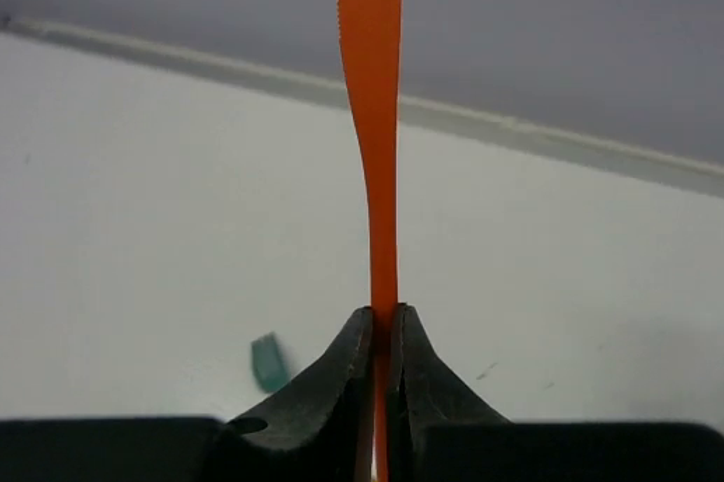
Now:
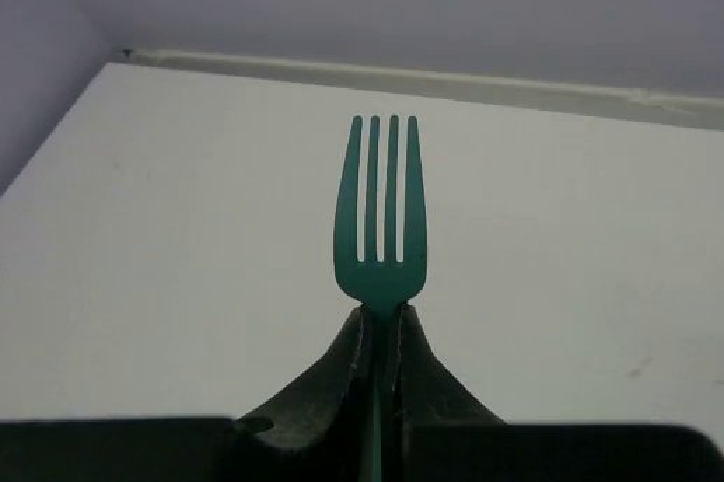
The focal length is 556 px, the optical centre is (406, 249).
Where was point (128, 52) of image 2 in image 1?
[7, 19]
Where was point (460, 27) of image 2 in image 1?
hidden
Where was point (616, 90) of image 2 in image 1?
[492, 116]
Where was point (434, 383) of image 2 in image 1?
on the gripper
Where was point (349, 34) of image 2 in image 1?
[250, 33]
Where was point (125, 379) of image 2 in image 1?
out of view
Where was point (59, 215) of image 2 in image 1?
out of view
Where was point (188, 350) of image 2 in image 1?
[70, 341]
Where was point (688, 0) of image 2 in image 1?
[553, 47]
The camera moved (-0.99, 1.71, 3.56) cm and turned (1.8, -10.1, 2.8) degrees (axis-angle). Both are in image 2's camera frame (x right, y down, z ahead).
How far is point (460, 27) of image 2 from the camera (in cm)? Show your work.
Match in image 1: hidden, so can't triangulate
Depth by eye ≈ 47.2 cm
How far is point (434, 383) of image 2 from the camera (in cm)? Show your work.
Match in image 1: it moves with the camera, so can't triangulate
Depth by eye ≈ 9.3 cm
